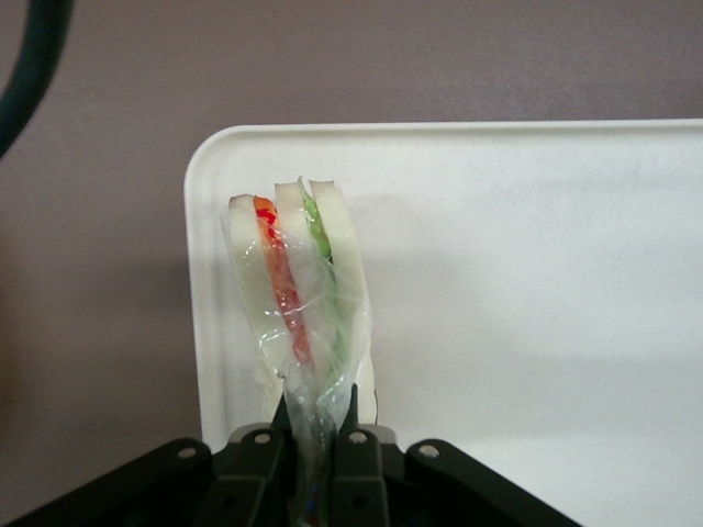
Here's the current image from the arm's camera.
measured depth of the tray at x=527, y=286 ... 22.7 cm
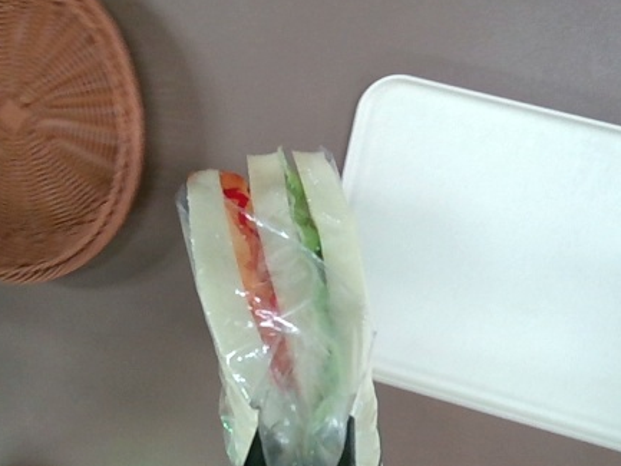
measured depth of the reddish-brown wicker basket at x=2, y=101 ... 53.6 cm
